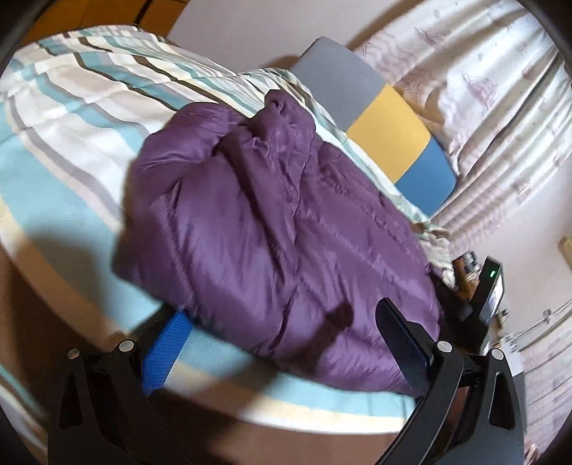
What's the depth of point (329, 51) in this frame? 706 mm
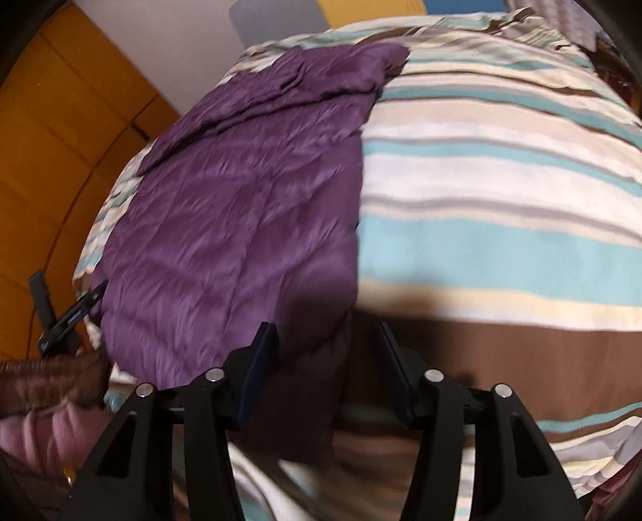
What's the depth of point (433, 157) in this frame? 152 mm
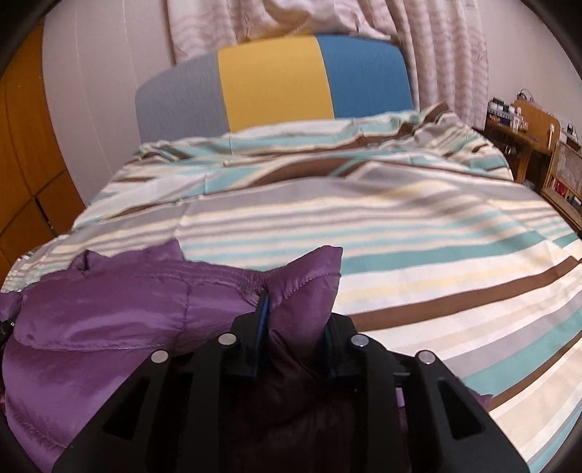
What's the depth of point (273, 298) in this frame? 113 mm
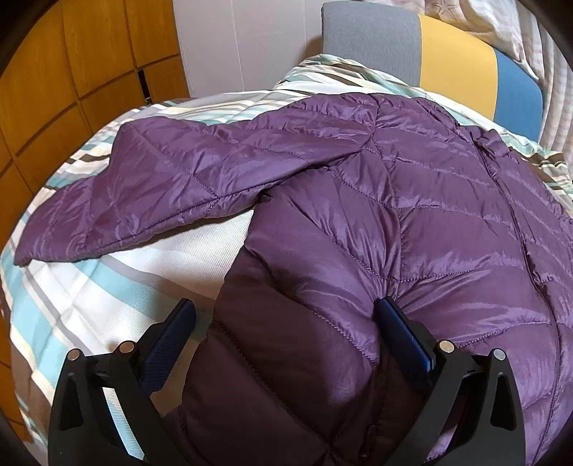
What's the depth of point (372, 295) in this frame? 98 mm
